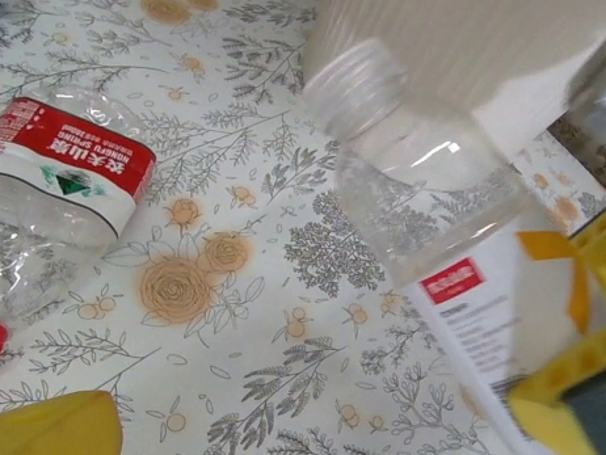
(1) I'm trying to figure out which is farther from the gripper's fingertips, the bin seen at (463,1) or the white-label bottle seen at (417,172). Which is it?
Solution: The bin.
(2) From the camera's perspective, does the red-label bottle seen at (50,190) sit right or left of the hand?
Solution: Left.
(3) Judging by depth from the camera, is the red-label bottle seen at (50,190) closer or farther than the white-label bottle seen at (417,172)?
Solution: Farther.
